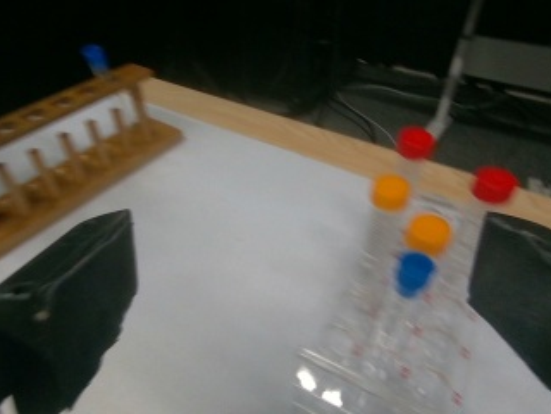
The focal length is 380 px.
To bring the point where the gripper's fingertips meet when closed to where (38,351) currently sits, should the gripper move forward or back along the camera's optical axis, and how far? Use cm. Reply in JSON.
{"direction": "back", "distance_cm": 5.7}

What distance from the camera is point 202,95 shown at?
1.995 ft

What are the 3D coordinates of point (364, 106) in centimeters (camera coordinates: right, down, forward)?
(42.9, -48.9, 182.8)

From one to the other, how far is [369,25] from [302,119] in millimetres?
764

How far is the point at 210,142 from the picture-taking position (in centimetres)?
46.5

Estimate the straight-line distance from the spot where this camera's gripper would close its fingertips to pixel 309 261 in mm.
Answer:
218

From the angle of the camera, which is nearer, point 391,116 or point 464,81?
point 391,116

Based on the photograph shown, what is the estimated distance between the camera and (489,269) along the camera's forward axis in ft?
0.283

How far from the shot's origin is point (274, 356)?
10.32 inches

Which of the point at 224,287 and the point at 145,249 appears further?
the point at 145,249

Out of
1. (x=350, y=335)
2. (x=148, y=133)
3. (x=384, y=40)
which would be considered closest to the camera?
(x=350, y=335)

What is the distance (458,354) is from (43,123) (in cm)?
40.1

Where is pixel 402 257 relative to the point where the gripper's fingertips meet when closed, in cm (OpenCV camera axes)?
(5.3, 1.7, 6.2)

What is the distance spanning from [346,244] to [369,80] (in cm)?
188.8

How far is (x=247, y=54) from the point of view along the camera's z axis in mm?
1555

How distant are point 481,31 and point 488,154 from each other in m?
0.463

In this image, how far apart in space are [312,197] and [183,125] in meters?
0.219

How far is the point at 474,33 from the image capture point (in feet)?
4.597

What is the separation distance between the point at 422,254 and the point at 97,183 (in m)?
0.331

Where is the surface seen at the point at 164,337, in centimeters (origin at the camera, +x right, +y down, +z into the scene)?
(-8.2, 9.6, 27.3)

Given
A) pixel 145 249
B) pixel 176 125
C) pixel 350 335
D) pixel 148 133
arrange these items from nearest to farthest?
pixel 350 335
pixel 145 249
pixel 148 133
pixel 176 125

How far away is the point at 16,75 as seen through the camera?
845 mm

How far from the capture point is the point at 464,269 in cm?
22.7

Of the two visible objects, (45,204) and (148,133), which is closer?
(45,204)

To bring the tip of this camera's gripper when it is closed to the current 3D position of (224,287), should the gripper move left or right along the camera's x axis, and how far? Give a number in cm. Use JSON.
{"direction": "left", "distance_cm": 4.7}

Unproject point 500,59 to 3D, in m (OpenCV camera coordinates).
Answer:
(0.849, -0.558, 1.431)

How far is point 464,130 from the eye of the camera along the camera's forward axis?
165.8 centimetres
